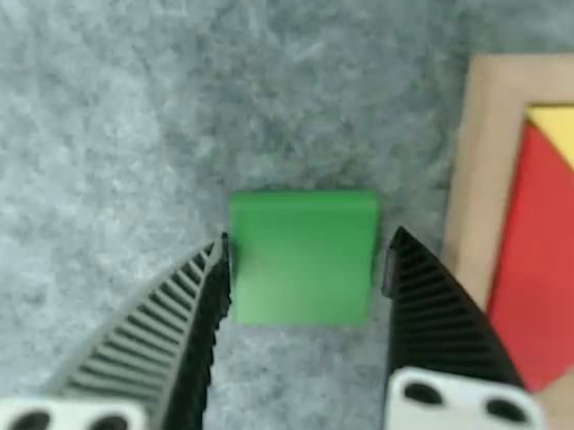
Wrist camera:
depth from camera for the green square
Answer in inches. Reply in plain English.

It's 4.5 inches away.

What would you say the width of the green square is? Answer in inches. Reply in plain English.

1.4 inches

